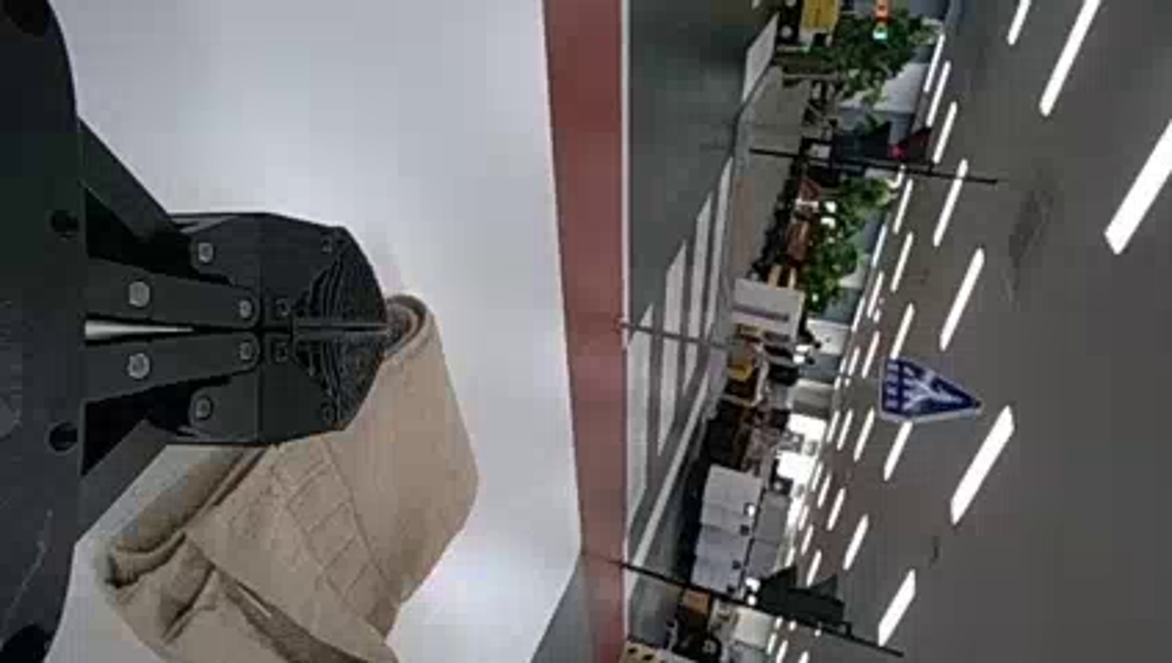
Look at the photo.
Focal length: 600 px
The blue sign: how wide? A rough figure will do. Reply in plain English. Best guess: 41 cm.
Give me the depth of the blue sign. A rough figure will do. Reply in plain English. The camera is 310 cm from the blue sign.
